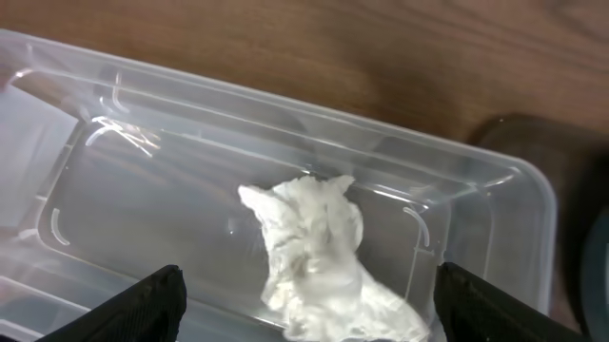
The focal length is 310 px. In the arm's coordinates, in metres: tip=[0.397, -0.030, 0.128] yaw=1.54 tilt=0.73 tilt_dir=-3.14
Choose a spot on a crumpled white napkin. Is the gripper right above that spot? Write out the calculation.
Crumpled white napkin: pixel (315, 251)
Going straight down, the gripper lands at: (308, 269)
Gap right in the image ≈ 0.004 m
Gap up in the image ≈ 0.011 m
Image right, in the arm's axes = (cos(yaw), sin(yaw)) = (cos(1.54), sin(1.54)) = (0.031, 1.000)
Image up, in the arm's axes = (-sin(yaw), cos(yaw)) = (-1.000, 0.031)
Move = gap right × image right + gap up × image up = 0.004 × (0.031, 1.000) + 0.011 × (-1.000, 0.031) = (-0.011, 0.004) m
New position = tip + move = (0.397, -0.030) + (-0.011, 0.004) = (0.386, -0.026) m
Length of the move = √((-0.011)² + 0.004²) = 0.012 m
Lined up (within 0.02 m)? 0.012 < 0.02, so yes
